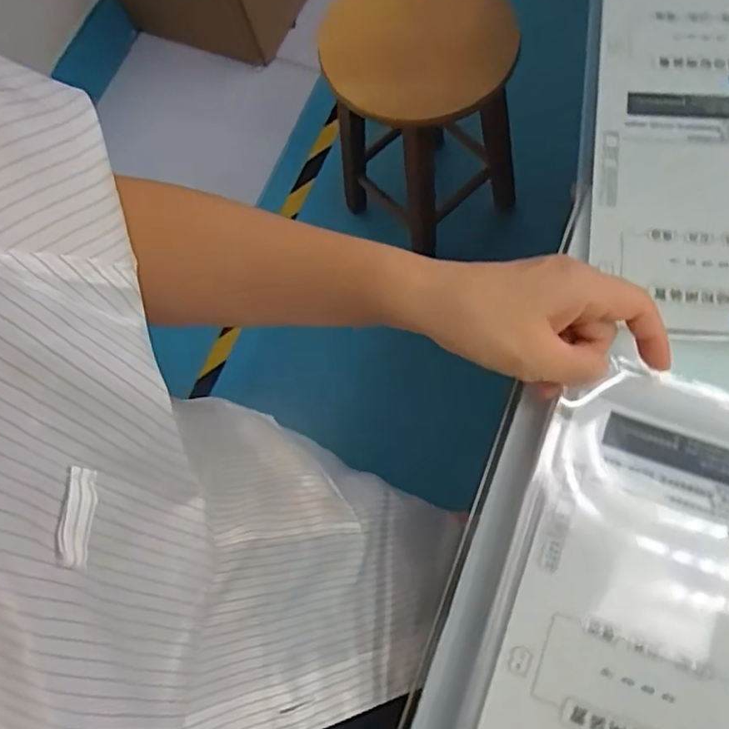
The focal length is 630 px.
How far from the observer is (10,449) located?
201 millimetres

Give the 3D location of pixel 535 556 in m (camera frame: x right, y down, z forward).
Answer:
(0.092, 0.102, 0.331)

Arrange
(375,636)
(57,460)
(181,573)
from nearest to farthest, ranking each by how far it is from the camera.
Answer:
1. (57,460)
2. (181,573)
3. (375,636)

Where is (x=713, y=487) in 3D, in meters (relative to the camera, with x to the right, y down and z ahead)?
(0.189, 0.066, 0.329)

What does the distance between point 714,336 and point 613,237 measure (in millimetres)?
89

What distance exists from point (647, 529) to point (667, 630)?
4.9 cm

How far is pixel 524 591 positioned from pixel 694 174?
0.293 m

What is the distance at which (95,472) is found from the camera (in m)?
0.230

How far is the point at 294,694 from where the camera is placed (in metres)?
0.355

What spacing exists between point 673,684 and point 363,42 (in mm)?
919

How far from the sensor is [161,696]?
0.844ft

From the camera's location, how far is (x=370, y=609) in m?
0.411

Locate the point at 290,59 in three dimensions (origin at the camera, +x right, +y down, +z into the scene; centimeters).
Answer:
(-18.5, -79.5, 164.5)

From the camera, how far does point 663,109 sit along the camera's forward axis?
42.9 centimetres

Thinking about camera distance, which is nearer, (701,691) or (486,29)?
(701,691)

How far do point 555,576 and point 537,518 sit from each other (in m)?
0.030

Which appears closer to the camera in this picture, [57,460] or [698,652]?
[57,460]

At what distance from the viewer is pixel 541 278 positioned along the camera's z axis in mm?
309

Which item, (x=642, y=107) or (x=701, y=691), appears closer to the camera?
(x=701, y=691)

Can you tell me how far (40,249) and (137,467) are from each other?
87 millimetres

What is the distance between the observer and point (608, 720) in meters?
0.305

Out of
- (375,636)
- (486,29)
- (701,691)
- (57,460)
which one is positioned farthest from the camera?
(486,29)

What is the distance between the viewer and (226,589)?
34.1 cm
